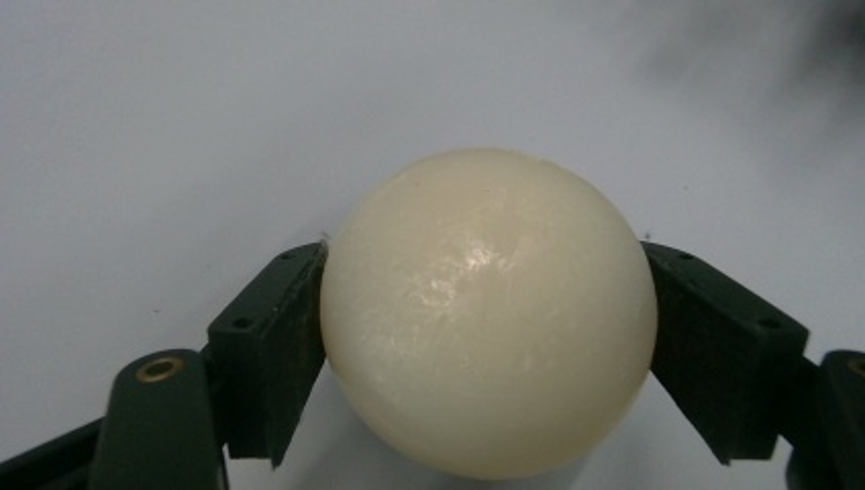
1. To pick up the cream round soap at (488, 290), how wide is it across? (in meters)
About 0.060 m.
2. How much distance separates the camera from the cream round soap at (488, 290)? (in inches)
About 2.8 in.
